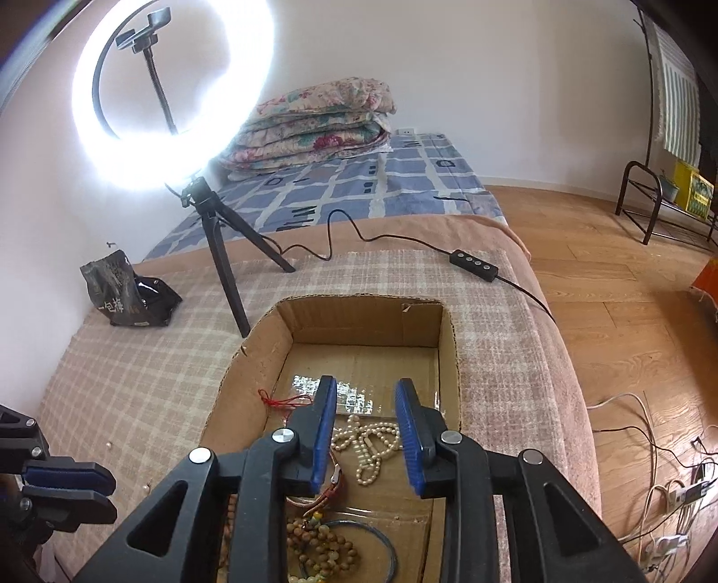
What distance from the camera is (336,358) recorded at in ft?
0.881

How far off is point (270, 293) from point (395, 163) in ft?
2.152

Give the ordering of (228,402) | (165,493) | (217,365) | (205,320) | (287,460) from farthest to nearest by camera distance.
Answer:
(205,320) → (217,365) → (228,402) → (287,460) → (165,493)

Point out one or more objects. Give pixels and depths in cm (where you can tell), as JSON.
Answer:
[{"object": "pearl necklace", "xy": [367, 444]}, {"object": "black tripod", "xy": [220, 260], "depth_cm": 29.9}, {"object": "thin bangle", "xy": [387, 545]}, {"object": "wooden floor", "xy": [628, 314]}, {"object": "black bag", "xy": [124, 290], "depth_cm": 33.3}, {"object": "shallow cardboard box", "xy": [360, 302], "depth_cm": 24.3}]

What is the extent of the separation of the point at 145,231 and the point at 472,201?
958 mm

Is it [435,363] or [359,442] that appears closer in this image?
[359,442]

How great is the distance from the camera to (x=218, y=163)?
982 mm

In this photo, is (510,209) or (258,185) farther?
(510,209)

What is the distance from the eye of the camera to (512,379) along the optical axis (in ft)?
0.735

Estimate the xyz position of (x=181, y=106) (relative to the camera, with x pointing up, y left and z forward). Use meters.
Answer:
(0.209, 0.182, 0.176)

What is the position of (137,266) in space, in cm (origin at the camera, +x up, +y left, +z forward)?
(13.2, 64.9, 59.8)

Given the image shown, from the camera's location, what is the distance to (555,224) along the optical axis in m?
0.982

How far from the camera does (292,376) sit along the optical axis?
10.22 inches

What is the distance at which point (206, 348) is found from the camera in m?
0.319

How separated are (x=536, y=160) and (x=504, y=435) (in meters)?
1.624

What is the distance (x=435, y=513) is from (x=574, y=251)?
1118 millimetres

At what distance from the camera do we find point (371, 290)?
0.345 m

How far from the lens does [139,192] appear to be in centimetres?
61.7
